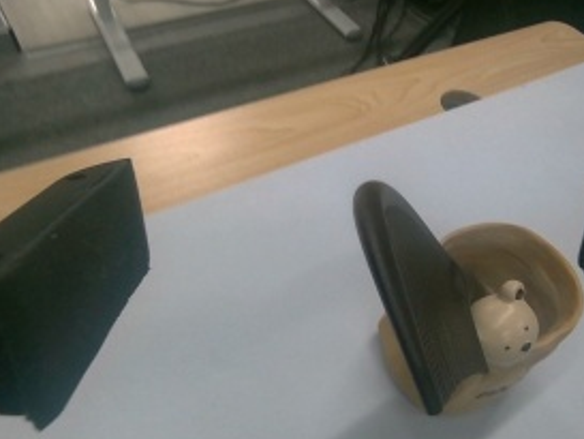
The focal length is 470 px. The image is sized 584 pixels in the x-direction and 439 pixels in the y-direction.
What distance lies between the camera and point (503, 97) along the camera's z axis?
42.0 centimetres

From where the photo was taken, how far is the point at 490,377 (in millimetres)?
200

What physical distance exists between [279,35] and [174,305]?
4.778 ft

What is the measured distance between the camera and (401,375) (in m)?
0.236

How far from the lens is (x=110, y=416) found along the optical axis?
0.775ft

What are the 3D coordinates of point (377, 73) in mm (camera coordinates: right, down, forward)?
(87, -146, 462)

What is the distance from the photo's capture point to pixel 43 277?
67 millimetres

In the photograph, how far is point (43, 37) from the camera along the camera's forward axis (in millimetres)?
1452

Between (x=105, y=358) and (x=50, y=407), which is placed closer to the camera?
(x=50, y=407)

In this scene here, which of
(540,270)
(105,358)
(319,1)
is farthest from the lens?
(319,1)

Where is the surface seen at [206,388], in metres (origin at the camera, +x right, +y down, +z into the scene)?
(-0.044, 0.089, 0.247)

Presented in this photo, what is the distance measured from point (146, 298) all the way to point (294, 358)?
0.092 meters

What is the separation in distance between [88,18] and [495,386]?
167.2 cm

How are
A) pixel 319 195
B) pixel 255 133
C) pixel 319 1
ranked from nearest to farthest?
pixel 319 195
pixel 255 133
pixel 319 1

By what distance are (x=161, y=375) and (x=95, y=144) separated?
1073 mm

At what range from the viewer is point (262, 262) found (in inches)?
11.65

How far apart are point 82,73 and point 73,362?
4.809 feet

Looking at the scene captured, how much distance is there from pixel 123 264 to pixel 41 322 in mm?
22

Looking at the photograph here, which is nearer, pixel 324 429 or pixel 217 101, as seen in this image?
pixel 324 429

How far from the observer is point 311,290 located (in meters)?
0.286

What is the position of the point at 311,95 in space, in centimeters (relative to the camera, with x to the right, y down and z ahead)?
(1.9, -11.6, 43.4)

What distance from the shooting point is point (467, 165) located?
14.22 inches

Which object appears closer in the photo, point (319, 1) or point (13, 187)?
point (13, 187)
